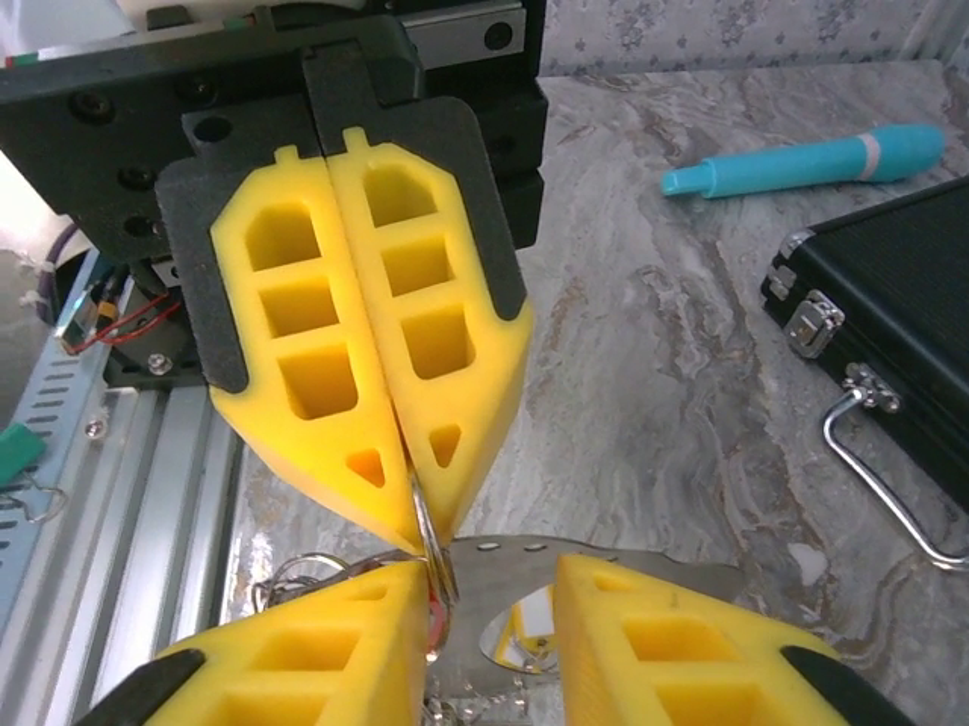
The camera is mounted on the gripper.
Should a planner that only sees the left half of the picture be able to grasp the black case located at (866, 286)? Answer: No
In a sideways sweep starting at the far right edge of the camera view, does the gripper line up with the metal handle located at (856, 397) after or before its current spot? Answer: Before
